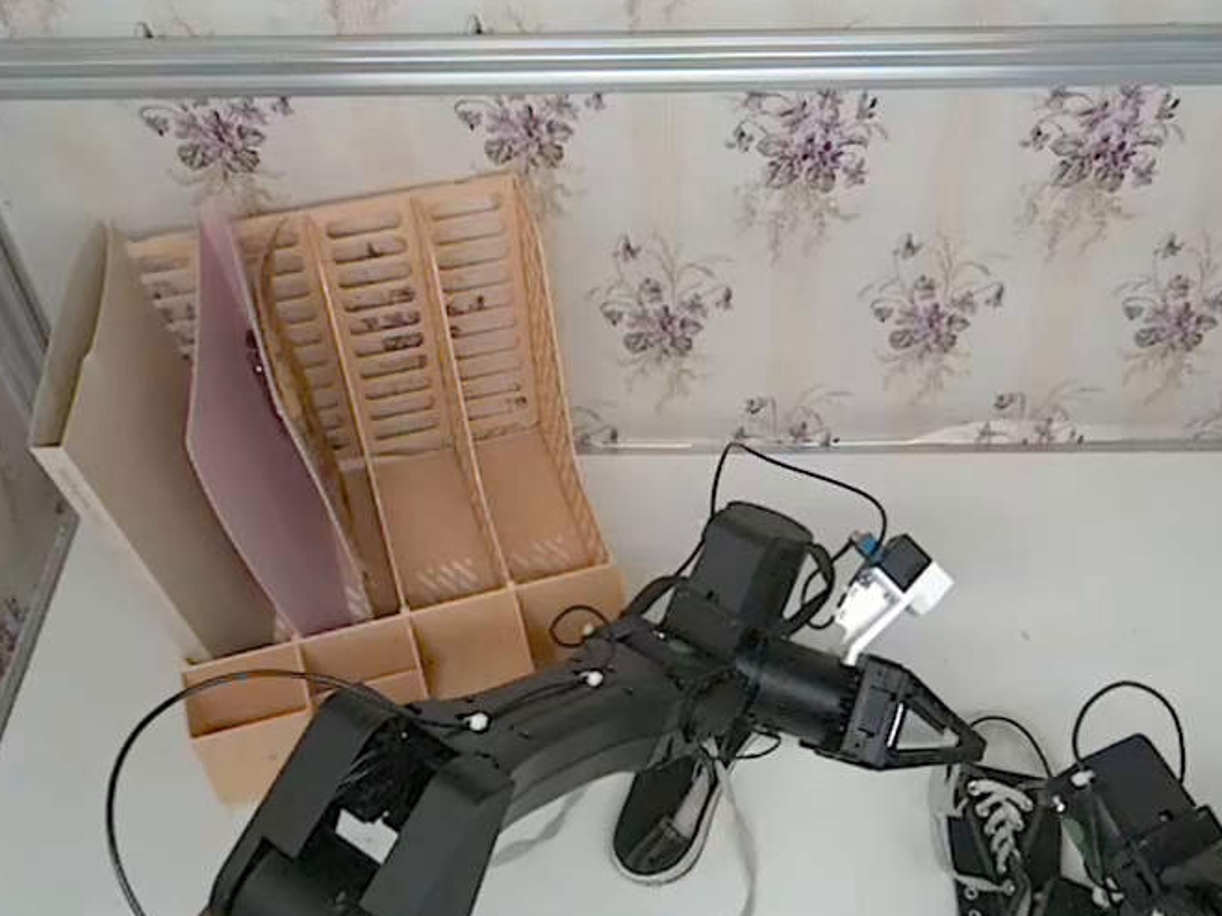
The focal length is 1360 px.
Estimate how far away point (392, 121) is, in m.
1.032
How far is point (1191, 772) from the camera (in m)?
0.793
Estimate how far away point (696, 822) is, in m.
0.951
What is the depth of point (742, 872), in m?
0.959
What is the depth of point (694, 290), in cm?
115.0
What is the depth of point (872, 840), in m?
0.974
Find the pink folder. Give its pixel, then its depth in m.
(266, 479), 0.962 m
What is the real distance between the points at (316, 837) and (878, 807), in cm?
52.0
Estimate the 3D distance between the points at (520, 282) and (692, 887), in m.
0.505
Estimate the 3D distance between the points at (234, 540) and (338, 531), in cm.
8.1
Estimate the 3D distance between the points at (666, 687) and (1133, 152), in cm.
63.0
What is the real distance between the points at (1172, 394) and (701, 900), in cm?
65.5
